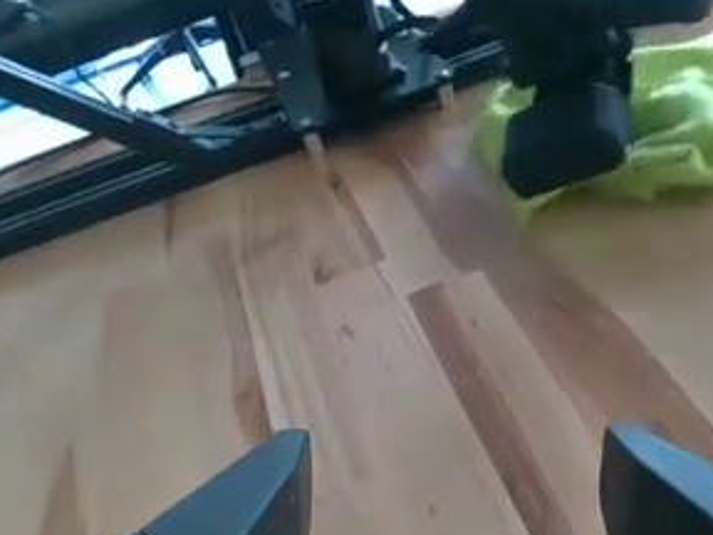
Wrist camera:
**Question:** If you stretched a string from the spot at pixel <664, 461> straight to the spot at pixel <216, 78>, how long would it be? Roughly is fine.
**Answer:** Close to 75 cm.

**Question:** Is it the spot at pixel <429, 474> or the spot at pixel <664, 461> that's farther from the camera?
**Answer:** The spot at pixel <429, 474> is more distant.

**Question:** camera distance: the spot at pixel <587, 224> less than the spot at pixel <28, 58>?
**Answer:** yes

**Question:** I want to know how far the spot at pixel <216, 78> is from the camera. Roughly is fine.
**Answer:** The camera is 79 cm from the spot at pixel <216, 78>.

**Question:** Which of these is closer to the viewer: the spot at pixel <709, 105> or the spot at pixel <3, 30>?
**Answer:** The spot at pixel <709, 105> is nearer.

